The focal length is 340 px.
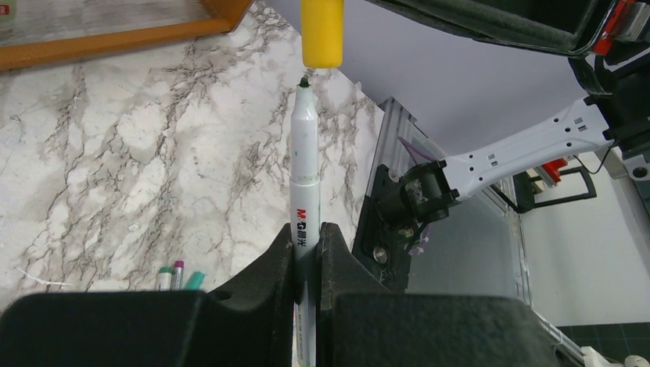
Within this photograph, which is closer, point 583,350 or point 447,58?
point 447,58

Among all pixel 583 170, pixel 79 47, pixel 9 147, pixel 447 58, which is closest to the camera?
pixel 9 147

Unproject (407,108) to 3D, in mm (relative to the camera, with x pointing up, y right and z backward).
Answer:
(176, 192, -794)

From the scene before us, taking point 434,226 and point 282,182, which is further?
point 434,226

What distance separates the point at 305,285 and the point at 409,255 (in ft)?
1.786

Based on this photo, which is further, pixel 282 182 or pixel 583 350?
pixel 583 350

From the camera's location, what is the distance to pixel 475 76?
2.281 ft

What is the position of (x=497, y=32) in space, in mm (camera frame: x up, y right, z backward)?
(43, 49, -97)

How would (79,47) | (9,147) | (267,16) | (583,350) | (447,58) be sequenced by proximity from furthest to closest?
1. (583,350)
2. (447,58)
3. (267,16)
4. (79,47)
5. (9,147)

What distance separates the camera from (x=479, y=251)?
78.9 centimetres

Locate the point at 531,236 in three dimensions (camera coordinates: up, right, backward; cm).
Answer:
(-39.3, 151.4, -245.1)

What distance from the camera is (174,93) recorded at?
43.7cm

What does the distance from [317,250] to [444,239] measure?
65.7 centimetres

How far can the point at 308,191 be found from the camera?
10.3 centimetres

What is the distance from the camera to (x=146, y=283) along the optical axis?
33.2cm

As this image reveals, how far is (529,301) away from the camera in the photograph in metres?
0.847

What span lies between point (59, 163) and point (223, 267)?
19.2 cm

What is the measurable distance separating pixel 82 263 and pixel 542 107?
825mm

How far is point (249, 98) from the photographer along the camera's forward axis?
518mm

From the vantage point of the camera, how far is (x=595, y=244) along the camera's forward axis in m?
2.114

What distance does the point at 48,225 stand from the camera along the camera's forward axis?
30.2 cm

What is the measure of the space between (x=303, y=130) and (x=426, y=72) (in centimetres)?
69.4

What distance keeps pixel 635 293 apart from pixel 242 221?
92.62 inches
